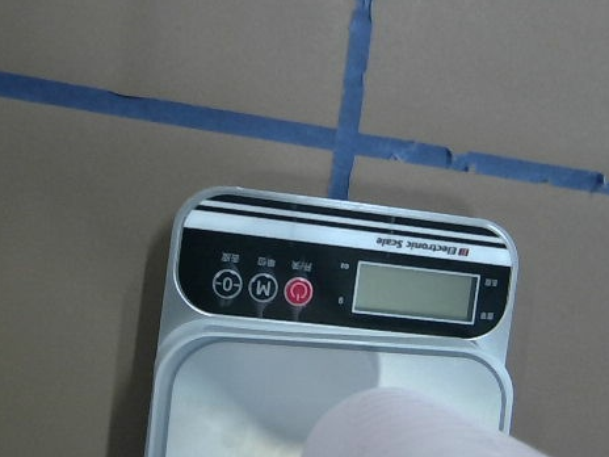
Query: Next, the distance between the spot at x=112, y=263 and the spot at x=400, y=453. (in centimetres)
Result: 14.2 centimetres
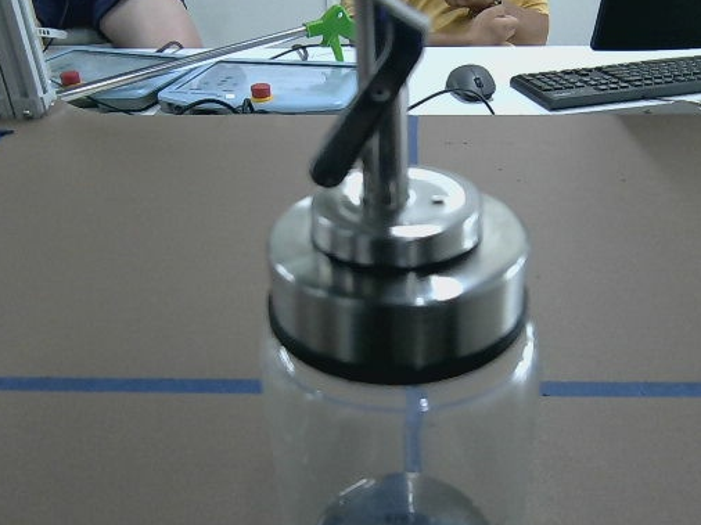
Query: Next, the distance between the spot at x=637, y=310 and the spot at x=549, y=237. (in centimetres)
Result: 9.3 centimetres
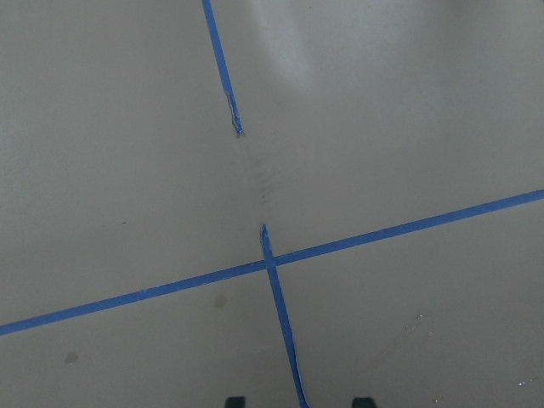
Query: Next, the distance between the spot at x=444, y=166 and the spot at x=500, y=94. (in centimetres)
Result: 11.0 centimetres
